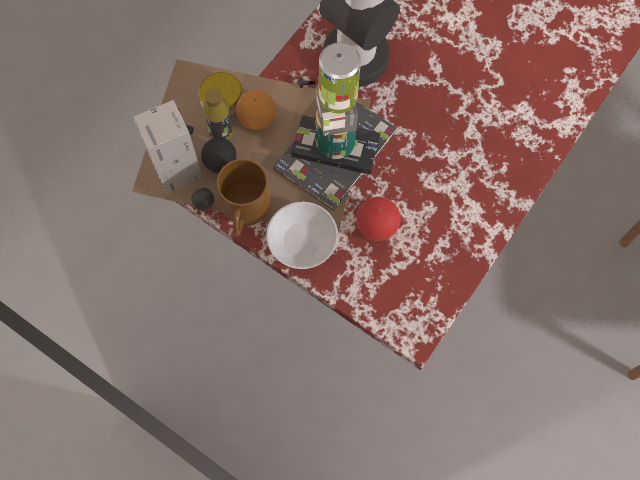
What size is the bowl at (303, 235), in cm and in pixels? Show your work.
True size ≈ 12.8 cm
Edges: (267, 235), (337, 235)
Apparent size = 337 - 267 = 70 px
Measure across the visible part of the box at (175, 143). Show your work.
True size ≈ 7.6 cm
Edges: (149, 155), (190, 137)
Apparent size = sqrt((190 - 149)^2 + (155 - 137)^2) = 45 px
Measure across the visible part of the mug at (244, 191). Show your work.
True size ≈ 12.2 cm
Edges: (236, 160), (253, 224)
Apparent size = sqrt((253 - 236)^2 + (224 - 160)^2) = 66 px
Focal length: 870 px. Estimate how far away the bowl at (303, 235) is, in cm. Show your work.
Depth = focal length * true size / apparent size = 870 * 12.8 / 70 = 159.1 cm
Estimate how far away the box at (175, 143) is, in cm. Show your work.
Depth = focal length * true size / apparent size = 870 * 7.6 / 45 = 146.9 cm
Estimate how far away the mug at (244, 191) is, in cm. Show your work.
Depth = focal length * true size / apparent size = 870 * 12.2 / 66 = 160.8 cm
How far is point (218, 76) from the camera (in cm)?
169.3
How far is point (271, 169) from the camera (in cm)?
166.6
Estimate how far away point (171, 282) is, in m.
2.444
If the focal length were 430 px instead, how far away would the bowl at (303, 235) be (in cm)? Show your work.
Depth = focal length * true size / apparent size = 430 * 12.8 / 70 = 78.6 cm
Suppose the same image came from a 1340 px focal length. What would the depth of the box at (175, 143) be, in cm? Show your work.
Depth = focal length * true size / apparent size = 1340 * 7.6 / 45 = 226.3 cm
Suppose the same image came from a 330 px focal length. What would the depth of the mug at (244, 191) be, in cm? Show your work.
Depth = focal length * true size / apparent size = 330 * 12.2 / 66 = 61.0 cm
